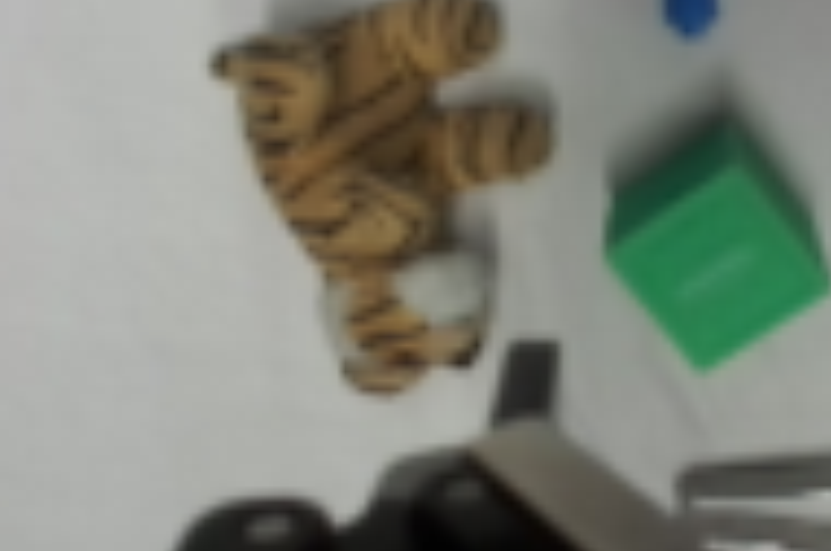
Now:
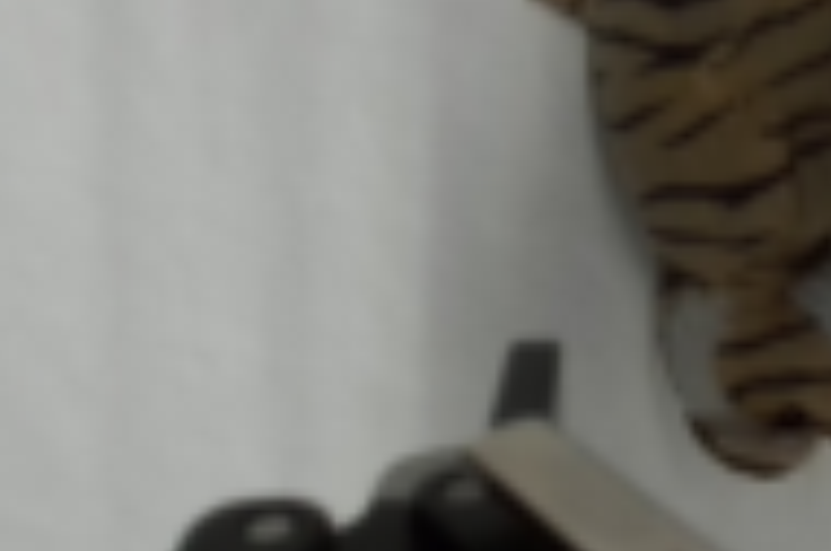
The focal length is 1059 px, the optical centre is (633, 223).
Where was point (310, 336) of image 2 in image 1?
[110, 315]
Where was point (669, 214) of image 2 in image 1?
[300, 238]
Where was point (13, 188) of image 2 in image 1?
out of view
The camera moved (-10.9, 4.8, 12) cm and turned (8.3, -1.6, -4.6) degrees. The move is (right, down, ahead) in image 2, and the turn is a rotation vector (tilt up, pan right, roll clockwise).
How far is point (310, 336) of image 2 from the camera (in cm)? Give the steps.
In image 1: (110, 315)
Lens distortion: small
Without the rotation = (110, 315) rotated by (-8.3, 1.6, 4.6) degrees = (124, 428)
Disparity in x = 124 - 310 = -186 px
Pixels from centre = 124 - 633 = -509 px
Depth = (focal length · move right - pixels from centre · move ahead) / disparity = (1059 · (-10.9) - (-509) · 12) / (-186) = (-11543.1 - (-6108)) / (-186) = -5435.1 / (-186) = 29.2 cm
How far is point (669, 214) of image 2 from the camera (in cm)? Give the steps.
In image 1: (300, 238)
Lens distortion: small
Without the rotation = (300, 238) rotated by (-8.3, 1.6, 4.6) degrees = (323, 366)
Disparity in x = 323 - 669 = -346 px
Pixels from centre = 323 - 633 = -310 px
Depth = (focal length · move right - pixels from centre · move ahead) / disparity = (1059 · (-10.9) - (-310) · 12) / (-346) = (-11543.1 - (-3720)) / (-346) = -7823.1 / (-346) = 22.6 cm
